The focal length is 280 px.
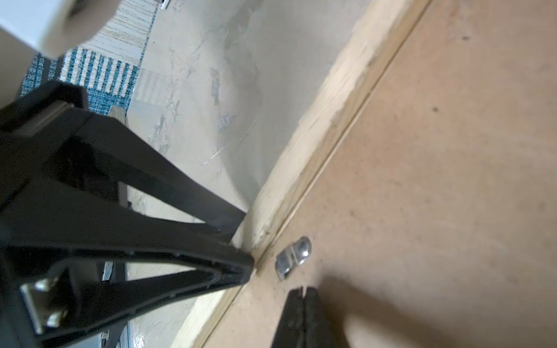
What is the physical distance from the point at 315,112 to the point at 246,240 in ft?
0.206

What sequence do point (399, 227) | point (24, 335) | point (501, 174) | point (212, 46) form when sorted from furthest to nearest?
point (212, 46), point (24, 335), point (399, 227), point (501, 174)

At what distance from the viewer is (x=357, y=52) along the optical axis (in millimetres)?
85

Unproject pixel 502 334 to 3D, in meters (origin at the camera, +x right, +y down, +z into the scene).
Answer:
(0.050, 0.033, 0.060)

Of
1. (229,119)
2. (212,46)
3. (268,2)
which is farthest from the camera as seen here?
(212,46)

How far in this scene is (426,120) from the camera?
7.3 cm

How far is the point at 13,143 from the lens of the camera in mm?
100

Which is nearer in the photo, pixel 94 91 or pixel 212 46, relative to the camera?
pixel 212 46

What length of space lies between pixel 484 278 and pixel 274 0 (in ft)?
0.552

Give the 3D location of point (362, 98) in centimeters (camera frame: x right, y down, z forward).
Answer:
(2.8, -2.4, 9.0)

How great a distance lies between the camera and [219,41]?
0.747 feet

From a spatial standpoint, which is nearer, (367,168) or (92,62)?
(367,168)

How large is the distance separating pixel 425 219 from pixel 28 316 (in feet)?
0.420

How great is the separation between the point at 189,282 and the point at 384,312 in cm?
7.7

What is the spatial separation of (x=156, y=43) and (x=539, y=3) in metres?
0.455

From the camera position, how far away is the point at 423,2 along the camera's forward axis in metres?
0.073

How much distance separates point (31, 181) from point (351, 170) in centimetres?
10.0

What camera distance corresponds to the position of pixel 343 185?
9.8 cm

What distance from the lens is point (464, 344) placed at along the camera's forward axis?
67 millimetres

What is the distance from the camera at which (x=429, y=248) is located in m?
0.072

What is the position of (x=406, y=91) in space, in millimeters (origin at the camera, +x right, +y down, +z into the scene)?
(38, -23, 78)

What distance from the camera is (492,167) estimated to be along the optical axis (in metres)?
0.060
